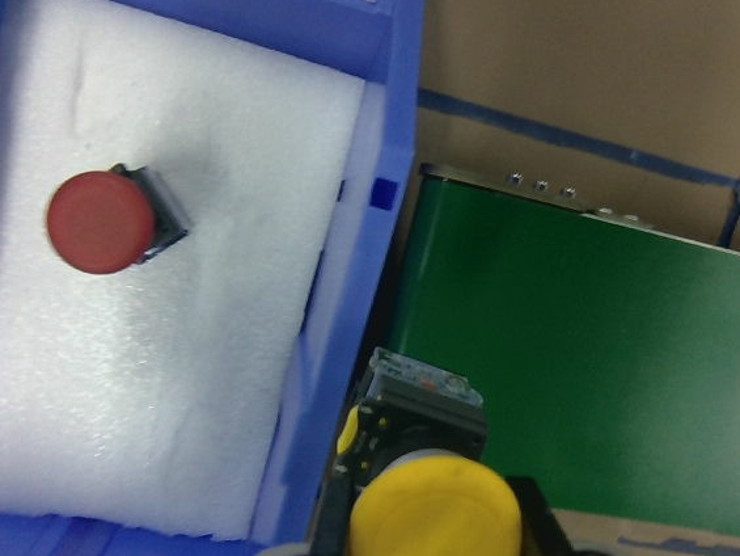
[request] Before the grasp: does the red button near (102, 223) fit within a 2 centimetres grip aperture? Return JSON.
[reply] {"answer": false}
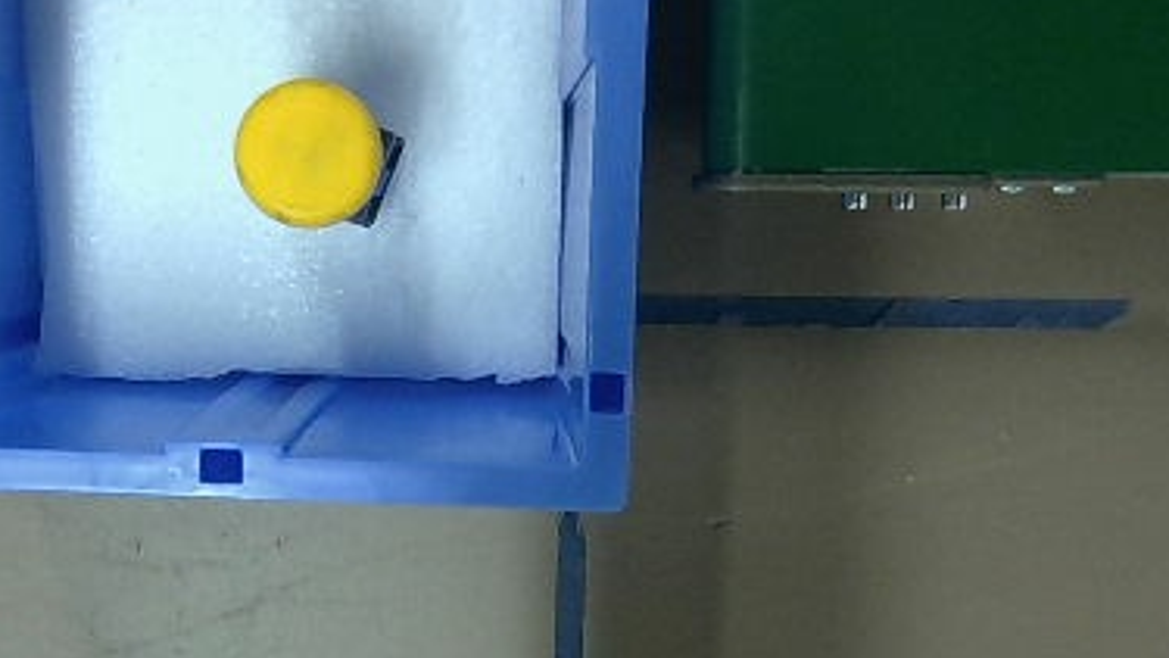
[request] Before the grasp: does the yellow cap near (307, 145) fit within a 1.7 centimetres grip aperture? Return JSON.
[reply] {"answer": false}
